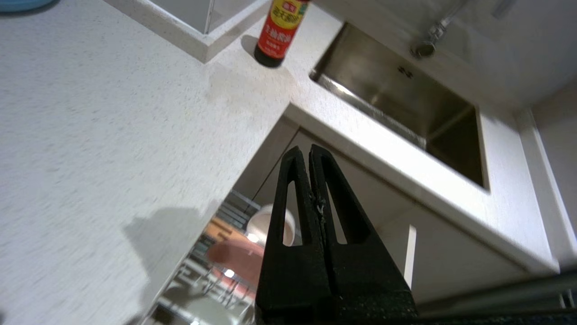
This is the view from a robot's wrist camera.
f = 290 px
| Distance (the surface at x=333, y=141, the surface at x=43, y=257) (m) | 0.471 |
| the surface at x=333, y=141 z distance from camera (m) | 0.592 |
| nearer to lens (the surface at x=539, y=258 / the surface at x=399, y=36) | surface at x=539, y=258 |
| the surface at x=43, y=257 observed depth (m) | 0.285 |
